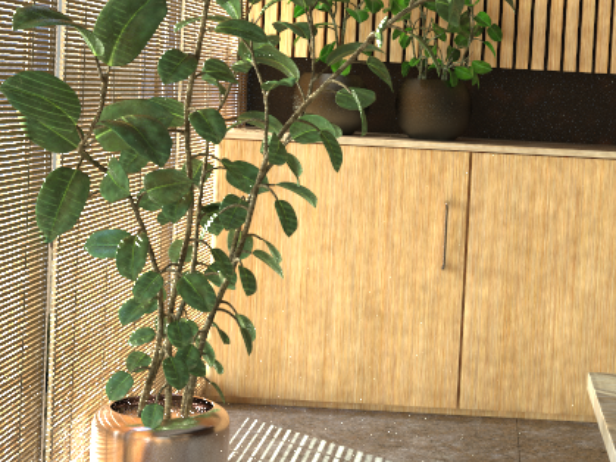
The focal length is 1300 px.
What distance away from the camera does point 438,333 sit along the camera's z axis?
606 centimetres

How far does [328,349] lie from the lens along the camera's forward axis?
614 centimetres

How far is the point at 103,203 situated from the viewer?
14.5ft

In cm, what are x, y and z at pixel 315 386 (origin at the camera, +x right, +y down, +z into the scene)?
(4, 72, 617)

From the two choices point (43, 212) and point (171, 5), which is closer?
point (43, 212)

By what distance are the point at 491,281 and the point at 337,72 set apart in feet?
7.18

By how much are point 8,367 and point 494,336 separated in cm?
287

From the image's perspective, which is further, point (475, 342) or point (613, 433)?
point (475, 342)

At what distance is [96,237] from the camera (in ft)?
13.4

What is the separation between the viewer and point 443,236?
5.91m

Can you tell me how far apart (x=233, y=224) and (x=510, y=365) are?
2.19 meters

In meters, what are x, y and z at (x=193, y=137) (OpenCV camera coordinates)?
(-0.48, -0.40, 5.66)

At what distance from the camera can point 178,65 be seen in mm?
3724

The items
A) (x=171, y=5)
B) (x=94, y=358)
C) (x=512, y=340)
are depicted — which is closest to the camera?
(x=94, y=358)

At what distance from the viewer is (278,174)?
20.0 ft

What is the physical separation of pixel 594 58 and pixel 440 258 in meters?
1.46

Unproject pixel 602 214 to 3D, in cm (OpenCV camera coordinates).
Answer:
(135, -7, 590)

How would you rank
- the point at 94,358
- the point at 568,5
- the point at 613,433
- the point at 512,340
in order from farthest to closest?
the point at 568,5
the point at 512,340
the point at 94,358
the point at 613,433

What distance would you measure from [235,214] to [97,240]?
0.48 meters

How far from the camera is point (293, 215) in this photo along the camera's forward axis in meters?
4.18

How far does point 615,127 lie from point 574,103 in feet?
0.81

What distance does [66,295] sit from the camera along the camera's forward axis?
4120mm

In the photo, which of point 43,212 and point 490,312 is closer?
point 43,212
